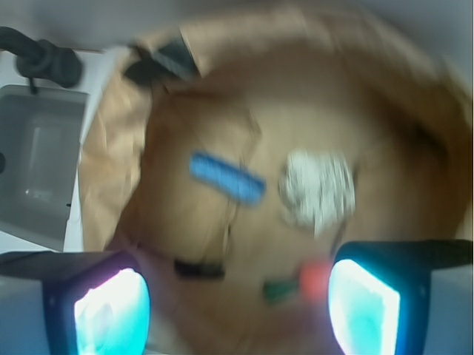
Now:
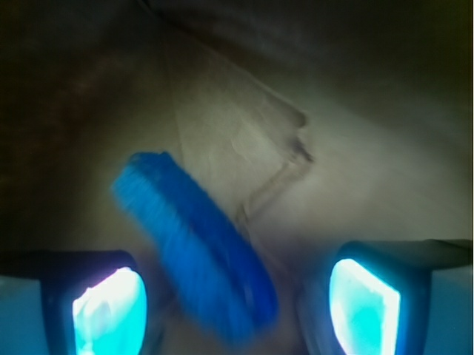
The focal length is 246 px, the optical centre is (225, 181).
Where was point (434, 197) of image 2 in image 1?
[318, 122]
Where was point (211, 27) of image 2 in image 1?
[195, 91]
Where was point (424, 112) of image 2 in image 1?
[297, 90]
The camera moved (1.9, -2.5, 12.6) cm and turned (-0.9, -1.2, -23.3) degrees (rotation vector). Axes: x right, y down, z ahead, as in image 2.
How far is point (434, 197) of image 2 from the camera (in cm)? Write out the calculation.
Same point in image 1: (318, 122)
Lens distortion: too large to triangulate
Depth by eye ≈ 9.4 cm
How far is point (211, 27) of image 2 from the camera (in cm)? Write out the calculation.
Same point in image 1: (195, 91)
Lens distortion: small
Without the rotation = (195, 91) rotated by (0.9, 1.2, 23.3) degrees = (239, 83)
Parallax in y = 83 - 27 = 56 px
Pixels from centre = 83 - 181 = -98 px
Depth = (focal length × move down - pixels from centre × move ahead) / parallax = (246 × (-2.5) - (-98) × 12.6) / 56 = (-615 - (-1234.8)) / 56 = 619.8 / 56 = 11.1 cm
